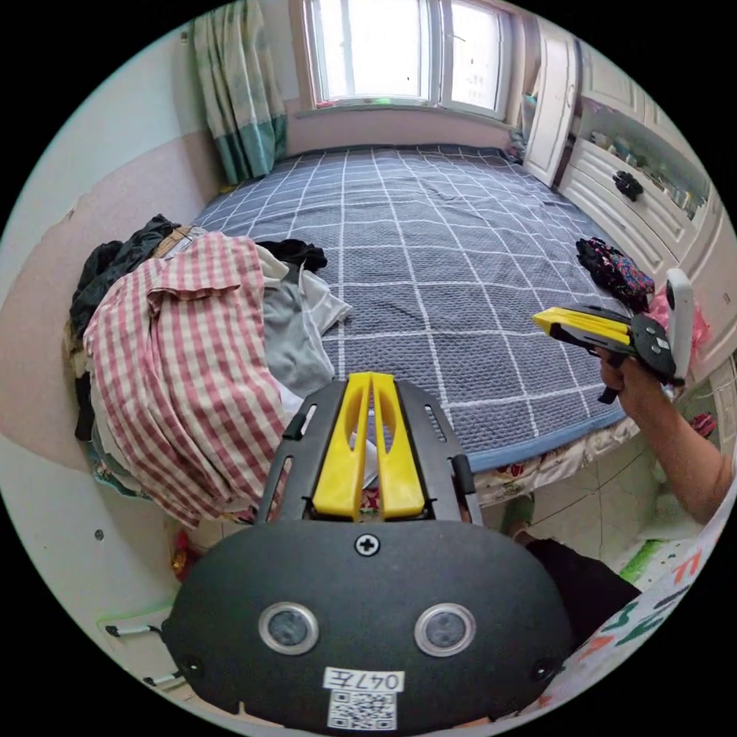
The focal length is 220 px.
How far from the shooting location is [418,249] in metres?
0.582

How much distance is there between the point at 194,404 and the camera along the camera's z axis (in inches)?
8.96

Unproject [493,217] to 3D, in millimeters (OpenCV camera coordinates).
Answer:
(508, -621, 696)

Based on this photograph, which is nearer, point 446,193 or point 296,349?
point 296,349

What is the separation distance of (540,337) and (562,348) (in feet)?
0.237

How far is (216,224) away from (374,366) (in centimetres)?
108.2

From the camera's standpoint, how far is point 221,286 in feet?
1.003

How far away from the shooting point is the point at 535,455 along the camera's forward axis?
0.326 meters

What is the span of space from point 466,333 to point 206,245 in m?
0.567

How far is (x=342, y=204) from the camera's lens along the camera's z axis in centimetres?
72.3

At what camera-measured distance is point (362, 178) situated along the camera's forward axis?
0.868 metres

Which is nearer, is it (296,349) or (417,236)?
(296,349)

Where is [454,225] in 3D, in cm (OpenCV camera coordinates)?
(30.3, -51.1, 66.0)

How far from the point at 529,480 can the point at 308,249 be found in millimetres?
711

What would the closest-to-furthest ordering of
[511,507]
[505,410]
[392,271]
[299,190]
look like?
[505,410] → [392,271] → [511,507] → [299,190]

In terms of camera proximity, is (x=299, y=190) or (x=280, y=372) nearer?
(x=280, y=372)

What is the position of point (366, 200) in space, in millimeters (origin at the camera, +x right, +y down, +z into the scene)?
(-7, -671, 737)

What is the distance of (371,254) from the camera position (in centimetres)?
56.9

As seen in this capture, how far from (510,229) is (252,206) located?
1146 mm

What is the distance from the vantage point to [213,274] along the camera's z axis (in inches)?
12.09

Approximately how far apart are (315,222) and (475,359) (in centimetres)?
68.0

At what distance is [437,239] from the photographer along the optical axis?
609mm

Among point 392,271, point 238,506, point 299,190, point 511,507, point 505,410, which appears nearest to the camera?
point 238,506
